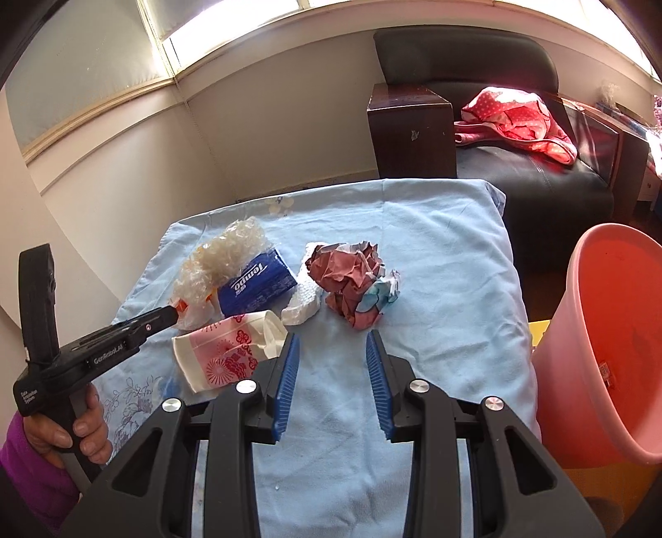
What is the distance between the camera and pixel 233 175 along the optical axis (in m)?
1.34

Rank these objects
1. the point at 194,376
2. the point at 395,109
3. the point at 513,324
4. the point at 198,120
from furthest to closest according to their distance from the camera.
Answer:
the point at 198,120 > the point at 395,109 > the point at 194,376 > the point at 513,324

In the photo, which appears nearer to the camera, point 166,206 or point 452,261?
point 452,261

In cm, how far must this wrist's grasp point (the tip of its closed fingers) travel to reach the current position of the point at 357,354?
5.9

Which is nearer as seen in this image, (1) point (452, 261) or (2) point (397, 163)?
(1) point (452, 261)

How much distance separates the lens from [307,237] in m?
0.29

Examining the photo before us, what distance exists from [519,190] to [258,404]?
0.66 metres

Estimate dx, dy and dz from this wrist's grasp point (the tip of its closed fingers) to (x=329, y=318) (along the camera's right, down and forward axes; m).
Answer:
(-0.003, 0.001, 0.081)

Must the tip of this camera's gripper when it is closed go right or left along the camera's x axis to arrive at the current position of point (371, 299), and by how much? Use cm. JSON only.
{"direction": "right", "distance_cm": 2.7}

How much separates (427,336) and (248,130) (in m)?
1.33

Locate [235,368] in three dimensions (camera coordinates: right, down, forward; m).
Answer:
(-0.075, 0.075, 0.180)

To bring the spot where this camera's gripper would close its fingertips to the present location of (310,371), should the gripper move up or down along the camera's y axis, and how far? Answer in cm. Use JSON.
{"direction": "down", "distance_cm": 3.7}

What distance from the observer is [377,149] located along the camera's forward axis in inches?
19.60

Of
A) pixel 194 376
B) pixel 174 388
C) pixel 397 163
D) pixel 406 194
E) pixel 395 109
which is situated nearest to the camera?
pixel 194 376

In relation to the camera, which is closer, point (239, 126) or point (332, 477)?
point (332, 477)

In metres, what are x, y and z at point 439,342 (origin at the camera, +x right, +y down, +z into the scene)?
(0.077, 0.050, 0.166)

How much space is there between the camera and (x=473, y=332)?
16.2 centimetres

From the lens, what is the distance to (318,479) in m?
0.12

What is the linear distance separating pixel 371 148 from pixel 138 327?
1267mm

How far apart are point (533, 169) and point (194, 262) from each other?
753mm

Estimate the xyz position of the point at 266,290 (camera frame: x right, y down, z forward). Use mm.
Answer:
(-58, 16, 221)

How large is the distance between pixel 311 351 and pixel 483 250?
17.3cm

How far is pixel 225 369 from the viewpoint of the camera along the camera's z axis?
178 millimetres

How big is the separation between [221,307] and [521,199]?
643 mm

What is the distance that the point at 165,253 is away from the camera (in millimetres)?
367

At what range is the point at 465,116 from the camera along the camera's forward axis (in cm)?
61.3

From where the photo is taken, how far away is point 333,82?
3.018 ft
